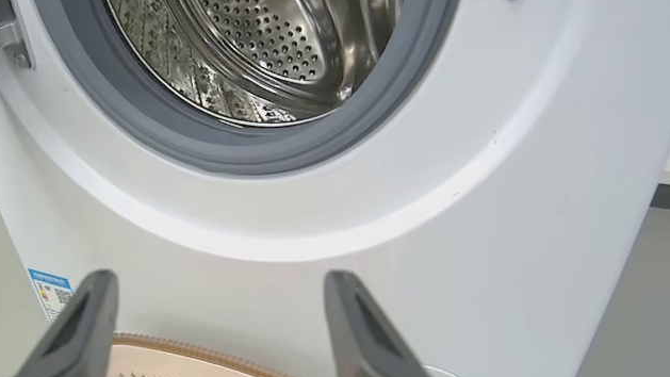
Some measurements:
- What's the depth to the spot at pixel x=402, y=293?
- 46.3 centimetres.
- Which is more close to camera, the spot at pixel x=316, y=54 or the spot at pixel x=589, y=165?
- The spot at pixel x=589, y=165.
- the camera and the spot at pixel x=304, y=246 more than 25 centimetres apart? (Y/N)
- Y.
- I need the actual distance from the spot at pixel x=402, y=293 to the spot at pixel x=527, y=151, not the on-screen one.
- 15.4 centimetres.
- In terms of distance to the camera, which is greater: the spot at pixel x=585, y=134 or the spot at pixel x=90, y=19?
- The spot at pixel x=90, y=19.
